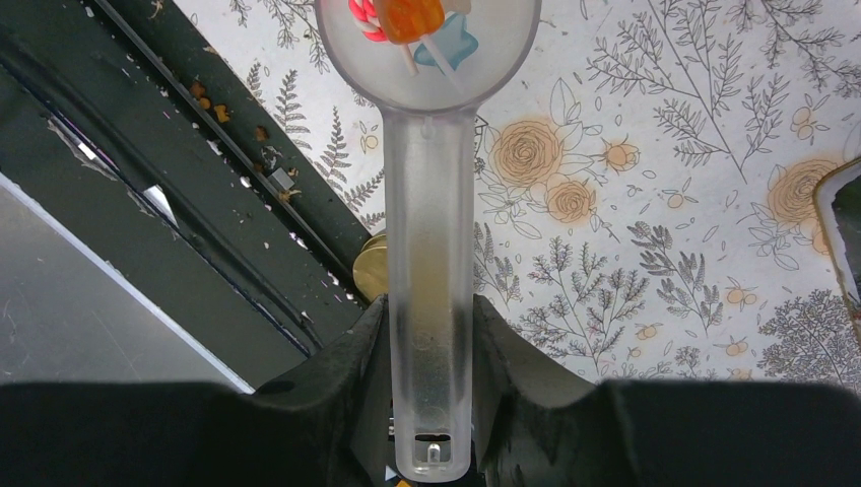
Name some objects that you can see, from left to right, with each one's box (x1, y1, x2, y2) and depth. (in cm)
- gold coin: [353, 247, 388, 300], 29.0 cm
- blue star candy: [414, 14, 478, 70], 10.4 cm

